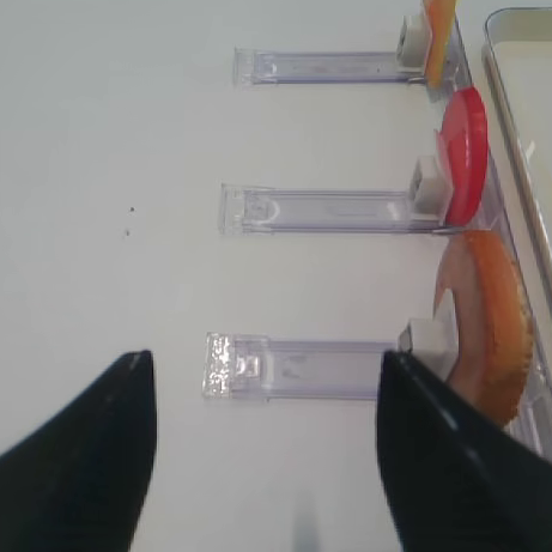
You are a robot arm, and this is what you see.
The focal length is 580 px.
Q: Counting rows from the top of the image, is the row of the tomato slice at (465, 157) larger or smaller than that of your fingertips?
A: smaller
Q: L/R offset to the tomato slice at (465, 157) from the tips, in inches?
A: right 4.6
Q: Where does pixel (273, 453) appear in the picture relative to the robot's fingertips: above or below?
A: below
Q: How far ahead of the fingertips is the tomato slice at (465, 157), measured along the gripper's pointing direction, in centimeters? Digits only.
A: 22.5
